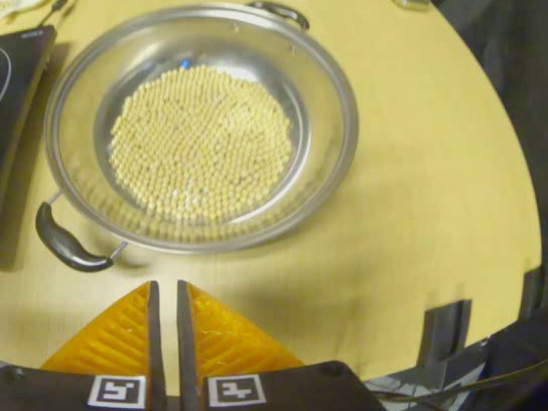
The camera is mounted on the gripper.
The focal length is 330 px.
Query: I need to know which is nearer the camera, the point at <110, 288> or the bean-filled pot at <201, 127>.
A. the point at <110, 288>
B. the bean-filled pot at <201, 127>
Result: A
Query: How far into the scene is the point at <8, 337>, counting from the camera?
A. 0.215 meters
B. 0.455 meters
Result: A
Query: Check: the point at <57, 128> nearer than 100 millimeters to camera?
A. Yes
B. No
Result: B
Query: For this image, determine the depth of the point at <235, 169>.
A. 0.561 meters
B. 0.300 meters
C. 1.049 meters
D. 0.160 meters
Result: B
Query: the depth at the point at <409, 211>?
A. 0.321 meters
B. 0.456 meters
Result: A
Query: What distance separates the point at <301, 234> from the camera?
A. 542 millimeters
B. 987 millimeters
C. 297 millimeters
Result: C
